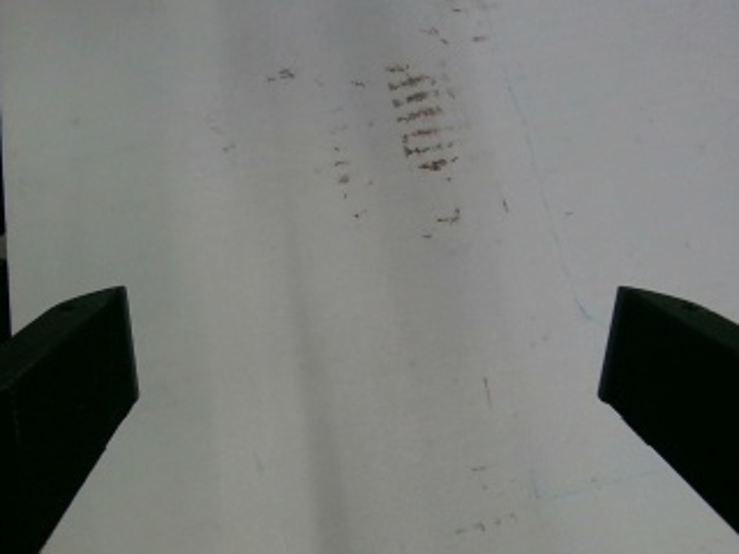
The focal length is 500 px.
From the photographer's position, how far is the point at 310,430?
0.253m

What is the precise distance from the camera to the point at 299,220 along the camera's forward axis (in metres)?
0.276

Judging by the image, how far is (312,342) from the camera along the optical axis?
26.3 cm

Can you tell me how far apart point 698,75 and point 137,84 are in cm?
35.2

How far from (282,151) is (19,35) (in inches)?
6.55

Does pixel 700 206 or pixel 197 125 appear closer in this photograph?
pixel 197 125

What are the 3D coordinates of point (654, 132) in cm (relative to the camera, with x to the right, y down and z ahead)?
(17.6, -9.0, 32.9)

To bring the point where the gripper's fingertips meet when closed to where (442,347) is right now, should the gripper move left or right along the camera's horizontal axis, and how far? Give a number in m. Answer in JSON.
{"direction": "right", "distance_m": 0.040}

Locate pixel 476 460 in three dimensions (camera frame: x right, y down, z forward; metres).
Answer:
(0.055, 0.095, 0.265)

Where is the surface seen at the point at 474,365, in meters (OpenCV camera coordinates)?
(0.056, 0.048, 0.276)

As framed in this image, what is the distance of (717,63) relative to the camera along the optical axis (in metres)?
0.349

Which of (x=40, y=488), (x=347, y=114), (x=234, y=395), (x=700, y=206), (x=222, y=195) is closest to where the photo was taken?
(x=40, y=488)

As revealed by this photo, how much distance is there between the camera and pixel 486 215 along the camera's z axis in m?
0.296

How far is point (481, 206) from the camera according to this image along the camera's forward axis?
297 mm

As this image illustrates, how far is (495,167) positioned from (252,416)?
7.78 inches

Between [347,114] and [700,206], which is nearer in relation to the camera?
[347,114]

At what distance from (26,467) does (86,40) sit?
0.295 metres

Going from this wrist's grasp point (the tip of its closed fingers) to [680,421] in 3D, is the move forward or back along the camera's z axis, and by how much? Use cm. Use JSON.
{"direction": "back", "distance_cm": 2.6}

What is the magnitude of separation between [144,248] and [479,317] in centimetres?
18.5

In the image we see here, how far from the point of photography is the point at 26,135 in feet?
0.846

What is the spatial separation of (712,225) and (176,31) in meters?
0.342

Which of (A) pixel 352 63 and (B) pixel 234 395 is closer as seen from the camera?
(B) pixel 234 395

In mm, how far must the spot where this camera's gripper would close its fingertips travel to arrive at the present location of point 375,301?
161

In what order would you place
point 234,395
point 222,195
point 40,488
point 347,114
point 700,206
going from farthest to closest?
point 700,206 → point 347,114 → point 222,195 → point 234,395 → point 40,488

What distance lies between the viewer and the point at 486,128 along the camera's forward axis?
30.9 cm

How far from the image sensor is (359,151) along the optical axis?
0.955ft

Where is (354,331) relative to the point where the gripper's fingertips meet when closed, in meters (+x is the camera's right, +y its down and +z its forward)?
(-0.007, 0.020, 0.156)
